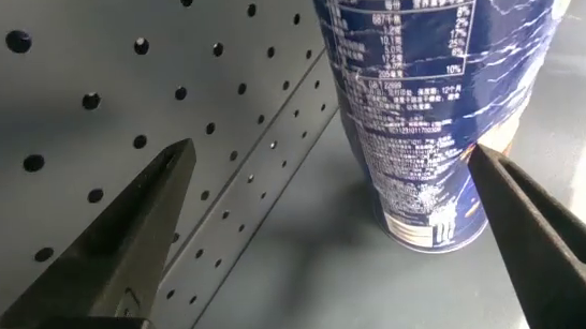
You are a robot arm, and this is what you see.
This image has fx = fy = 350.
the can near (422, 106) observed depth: 102 mm
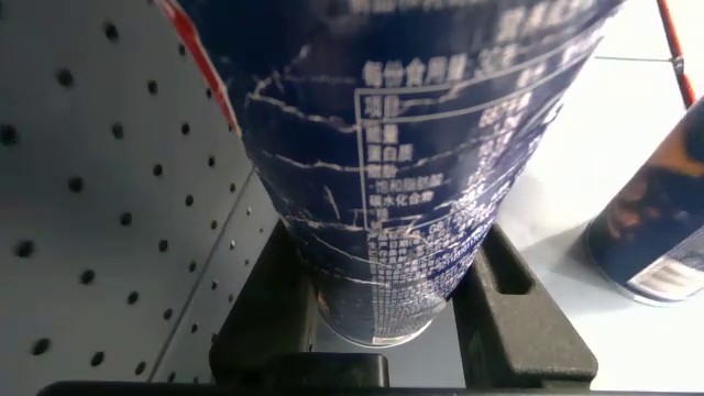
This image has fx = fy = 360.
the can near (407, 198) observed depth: 50 mm
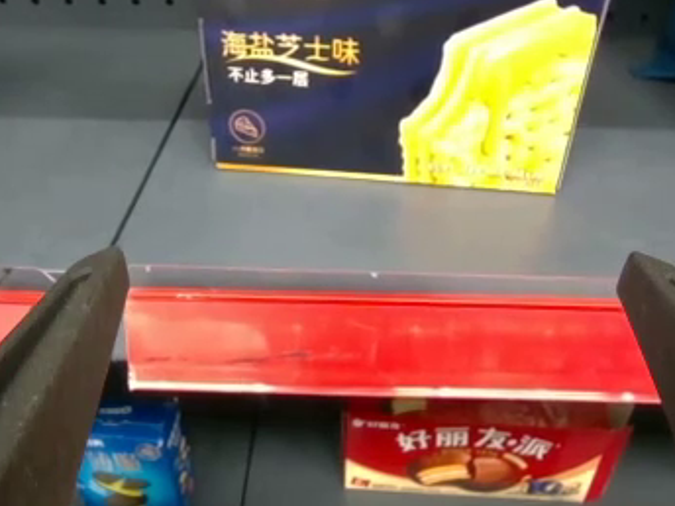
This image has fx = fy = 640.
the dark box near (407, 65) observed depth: 309 mm
